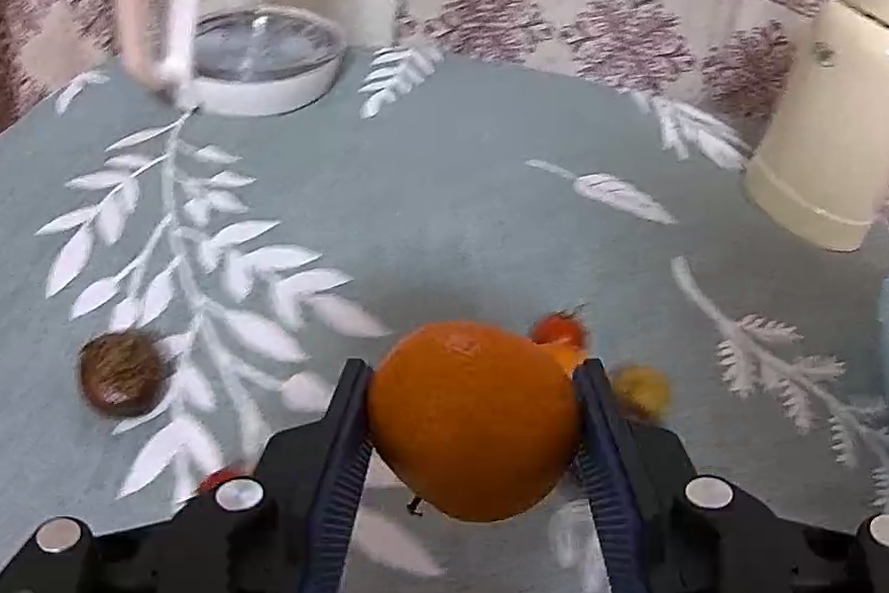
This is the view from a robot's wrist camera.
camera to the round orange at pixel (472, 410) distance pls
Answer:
9.5 cm.
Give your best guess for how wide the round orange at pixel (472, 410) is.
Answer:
3.7 cm.
